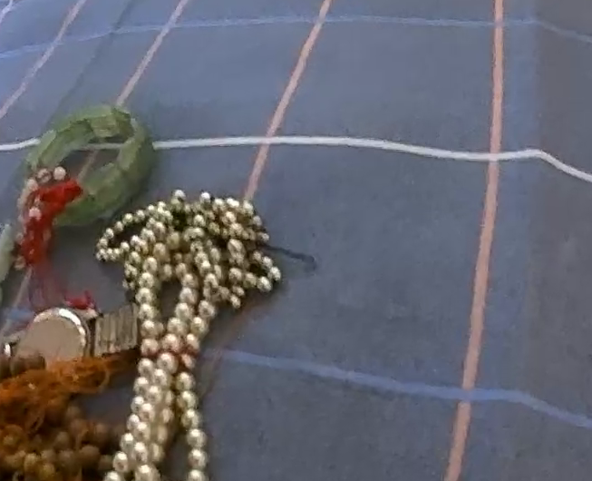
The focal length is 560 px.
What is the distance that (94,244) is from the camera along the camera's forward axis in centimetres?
22.0

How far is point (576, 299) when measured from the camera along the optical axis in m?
0.16

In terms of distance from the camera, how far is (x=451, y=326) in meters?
0.17

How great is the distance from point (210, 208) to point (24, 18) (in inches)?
11.54

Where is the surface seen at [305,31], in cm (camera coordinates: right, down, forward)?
(0.6, -10.8, 27.1)

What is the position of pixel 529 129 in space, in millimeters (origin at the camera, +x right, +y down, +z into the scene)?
(92, -47, 206)

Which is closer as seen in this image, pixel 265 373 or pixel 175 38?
pixel 265 373

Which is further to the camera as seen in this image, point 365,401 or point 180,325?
point 180,325

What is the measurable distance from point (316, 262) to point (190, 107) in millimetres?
112

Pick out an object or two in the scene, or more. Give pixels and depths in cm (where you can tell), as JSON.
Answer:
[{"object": "orange tassel", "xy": [49, 443], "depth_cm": 15.5}, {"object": "pearl necklace", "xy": [168, 314]}, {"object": "green bangle", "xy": [94, 161]}, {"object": "watch", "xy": [63, 333], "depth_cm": 18.8}, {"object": "blue checked tablecloth", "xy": [566, 324], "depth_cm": 15.8}]

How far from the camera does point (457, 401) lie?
15.2cm

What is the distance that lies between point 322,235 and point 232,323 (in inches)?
1.73

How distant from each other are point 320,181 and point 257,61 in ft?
0.29

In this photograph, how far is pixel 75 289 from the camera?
0.21 meters

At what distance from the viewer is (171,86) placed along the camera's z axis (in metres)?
0.27

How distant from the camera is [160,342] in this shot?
0.18m

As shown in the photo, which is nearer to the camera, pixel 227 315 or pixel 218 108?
pixel 227 315

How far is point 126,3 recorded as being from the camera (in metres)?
0.33
